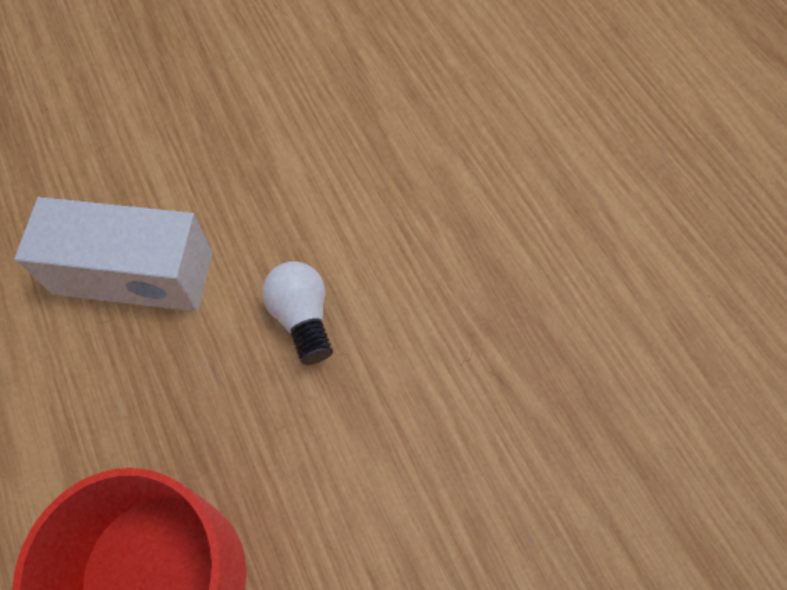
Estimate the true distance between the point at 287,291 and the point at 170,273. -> 4.5 cm
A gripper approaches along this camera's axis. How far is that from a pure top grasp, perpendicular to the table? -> 24°
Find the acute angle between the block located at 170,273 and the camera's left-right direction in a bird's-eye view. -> 7°
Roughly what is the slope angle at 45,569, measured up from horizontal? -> 89°
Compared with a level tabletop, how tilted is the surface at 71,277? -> 90°
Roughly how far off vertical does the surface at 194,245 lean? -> 0°
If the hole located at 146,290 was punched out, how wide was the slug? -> 1.7 cm
